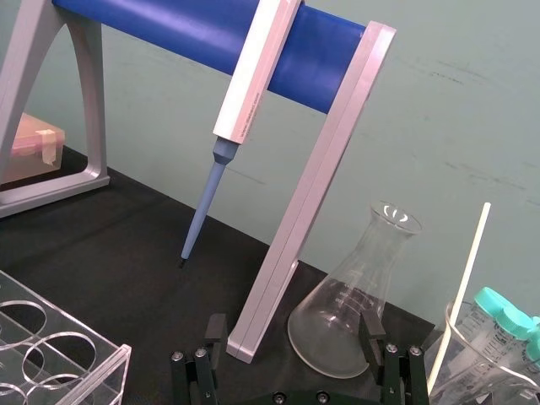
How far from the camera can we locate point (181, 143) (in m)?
0.76

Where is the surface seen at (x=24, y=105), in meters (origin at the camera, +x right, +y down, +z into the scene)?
(-0.225, -0.093, 0.296)

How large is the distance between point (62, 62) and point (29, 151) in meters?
0.54

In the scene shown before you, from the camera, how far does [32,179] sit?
16.00 inches

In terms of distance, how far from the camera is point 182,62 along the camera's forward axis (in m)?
0.69

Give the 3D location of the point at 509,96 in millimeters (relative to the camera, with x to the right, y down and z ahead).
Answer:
(373, -176, 521)

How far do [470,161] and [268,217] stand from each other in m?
0.40

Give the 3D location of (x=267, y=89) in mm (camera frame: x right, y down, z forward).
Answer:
(-5, -92, 257)

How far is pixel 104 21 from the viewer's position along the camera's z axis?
27.5 cm

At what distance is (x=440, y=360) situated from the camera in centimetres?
23.4

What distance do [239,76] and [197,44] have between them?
6.7 cm

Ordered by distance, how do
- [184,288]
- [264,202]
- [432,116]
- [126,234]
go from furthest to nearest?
[264,202]
[432,116]
[126,234]
[184,288]

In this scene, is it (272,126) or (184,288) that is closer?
(184,288)

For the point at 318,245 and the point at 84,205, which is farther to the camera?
the point at 318,245

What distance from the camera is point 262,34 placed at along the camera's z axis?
0.22 metres

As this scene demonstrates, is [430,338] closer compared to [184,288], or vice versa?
[430,338]

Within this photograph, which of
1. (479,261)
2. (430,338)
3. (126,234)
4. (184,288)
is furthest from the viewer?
(479,261)

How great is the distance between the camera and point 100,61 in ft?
1.16

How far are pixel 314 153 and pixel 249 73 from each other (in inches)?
2.84

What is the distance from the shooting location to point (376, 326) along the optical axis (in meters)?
0.16

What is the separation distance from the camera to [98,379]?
0.15 metres

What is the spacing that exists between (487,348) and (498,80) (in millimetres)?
453

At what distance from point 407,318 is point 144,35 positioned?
411 millimetres
